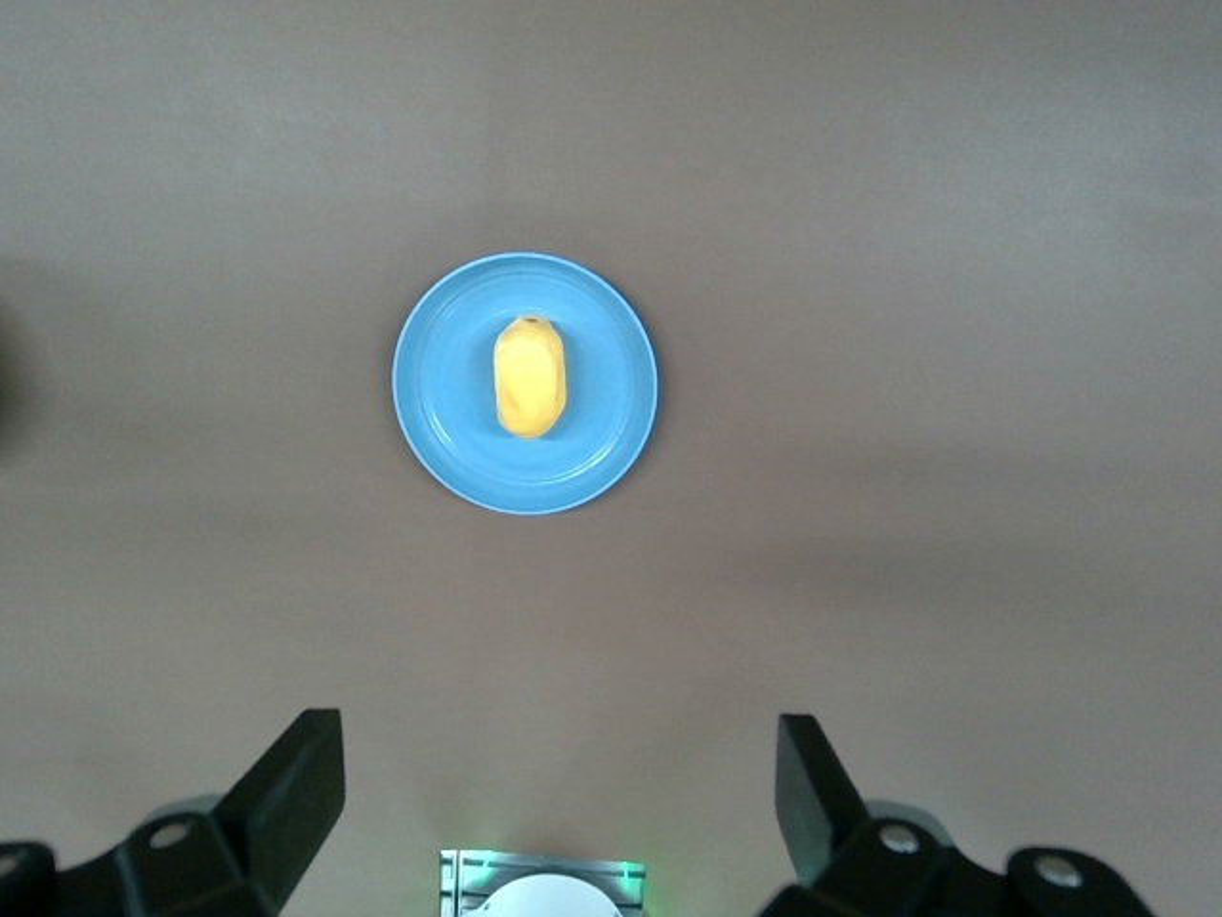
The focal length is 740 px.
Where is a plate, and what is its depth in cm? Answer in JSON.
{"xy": [430, 428], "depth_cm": 57.0}
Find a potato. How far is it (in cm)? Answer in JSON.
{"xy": [529, 375], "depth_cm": 51.5}
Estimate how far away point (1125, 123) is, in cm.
52.3
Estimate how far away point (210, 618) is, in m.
0.63
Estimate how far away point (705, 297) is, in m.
0.56
